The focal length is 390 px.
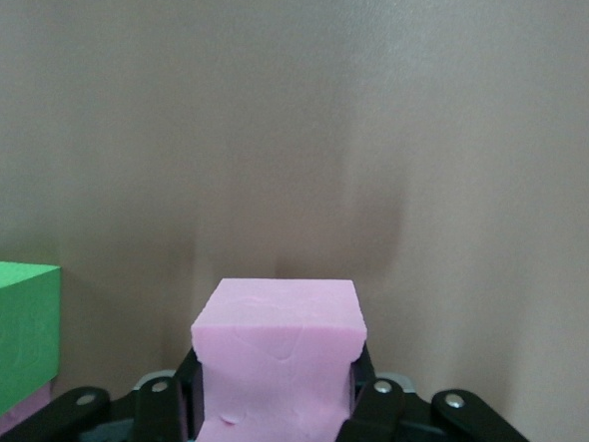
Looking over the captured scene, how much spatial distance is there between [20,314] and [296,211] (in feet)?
0.458

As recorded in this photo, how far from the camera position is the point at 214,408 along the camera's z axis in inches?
5.57

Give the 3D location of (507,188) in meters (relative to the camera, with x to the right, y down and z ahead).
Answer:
(0.106, -0.016, 0.189)

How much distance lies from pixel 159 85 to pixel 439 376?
0.685 feet

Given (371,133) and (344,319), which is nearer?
(344,319)

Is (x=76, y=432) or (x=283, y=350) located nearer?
(x=76, y=432)

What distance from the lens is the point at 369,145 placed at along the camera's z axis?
0.192 m

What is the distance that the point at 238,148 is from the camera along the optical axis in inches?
7.74

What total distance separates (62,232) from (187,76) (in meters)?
0.106

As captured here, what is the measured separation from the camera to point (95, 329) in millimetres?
211

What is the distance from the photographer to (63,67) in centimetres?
19.9

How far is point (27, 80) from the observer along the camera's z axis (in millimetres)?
201

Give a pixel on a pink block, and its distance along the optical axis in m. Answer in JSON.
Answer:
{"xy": [280, 356], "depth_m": 0.135}

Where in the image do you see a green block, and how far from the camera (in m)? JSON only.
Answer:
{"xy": [18, 336], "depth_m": 0.185}

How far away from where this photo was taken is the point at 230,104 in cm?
19.5

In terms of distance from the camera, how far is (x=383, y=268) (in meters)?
0.197

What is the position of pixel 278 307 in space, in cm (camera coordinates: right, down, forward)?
(-0.6, 3.2, 14.5)

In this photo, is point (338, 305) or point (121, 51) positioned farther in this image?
point (121, 51)
